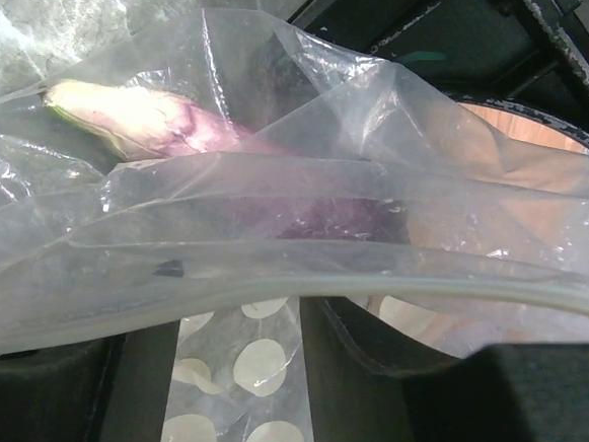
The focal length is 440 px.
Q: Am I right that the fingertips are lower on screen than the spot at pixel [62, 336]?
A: No.
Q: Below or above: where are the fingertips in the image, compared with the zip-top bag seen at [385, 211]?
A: In the image, the fingertips are below the zip-top bag seen at [385, 211].
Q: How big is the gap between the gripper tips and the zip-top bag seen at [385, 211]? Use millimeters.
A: I estimate 53 millimeters.
